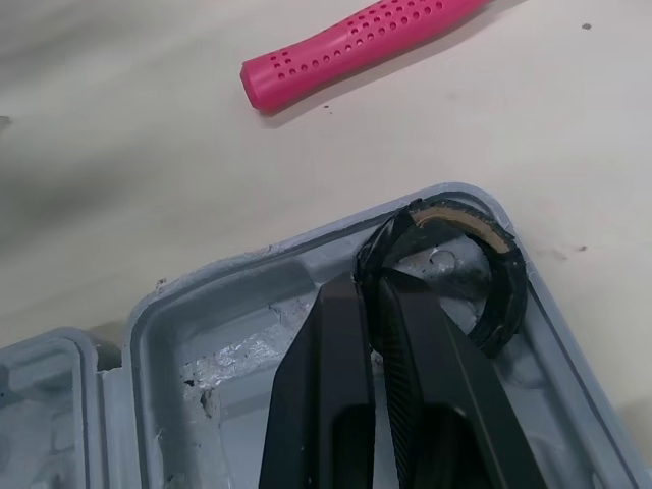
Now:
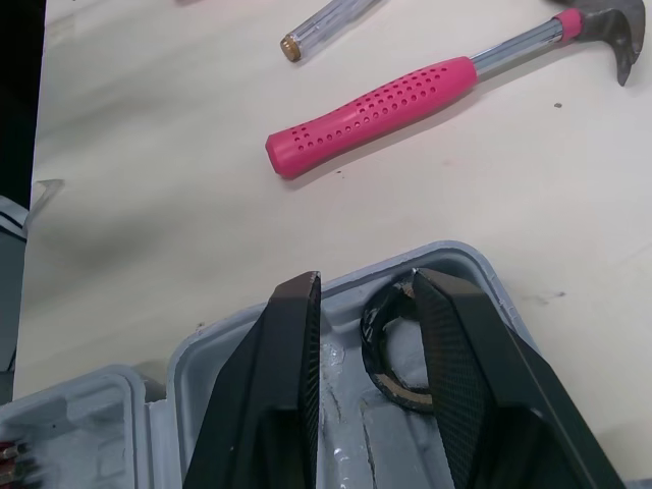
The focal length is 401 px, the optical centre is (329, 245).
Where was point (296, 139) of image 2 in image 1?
[276, 65]
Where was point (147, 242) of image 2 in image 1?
[108, 189]
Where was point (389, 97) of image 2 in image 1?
[387, 14]
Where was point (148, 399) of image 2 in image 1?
[100, 367]
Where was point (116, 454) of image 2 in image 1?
[70, 427]
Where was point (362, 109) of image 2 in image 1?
[354, 29]
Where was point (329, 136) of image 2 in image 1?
[315, 62]
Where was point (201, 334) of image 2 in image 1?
[161, 292]
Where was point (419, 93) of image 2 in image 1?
[422, 9]
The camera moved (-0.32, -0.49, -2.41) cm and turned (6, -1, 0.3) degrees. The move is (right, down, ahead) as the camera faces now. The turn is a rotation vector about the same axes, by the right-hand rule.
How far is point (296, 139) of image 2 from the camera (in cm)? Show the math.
Match in image 1: (276, 65)
Lens distortion: small
Corrected for the turn = (276, 65) rotated by (-6, 1, -0.3) degrees = (284, 114)
Shift in y = 114 - 139 = -25 px
Pixels from centre = 114 - 245 = -131 px
Depth = (focal length * move down - pixels from centre * move ahead) / shift = (401 * (-0.49) - (-131) * (-2.41)) / (-25) = (-196.49 - 315.71) / (-25) = -512.2 / (-25) = 20.5 cm
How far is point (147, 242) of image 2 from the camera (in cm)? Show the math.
Match in image 1: (108, 189)
Lens distortion: small
Corrected for the turn = (108, 189) rotated by (-6, 1, -0.3) degrees = (119, 233)
Shift in x = 119 - 147 = -28 px
Pixels from centre = 119 - 329 = -210 px
Depth = (focal length * move right - pixels from centre * move ahead) / shift = (401 * (-0.32) - (-210) * (-2.41)) / (-28) = (-128.32 - 506.1) / (-28) = -634.42 / (-28) = 22.7 cm
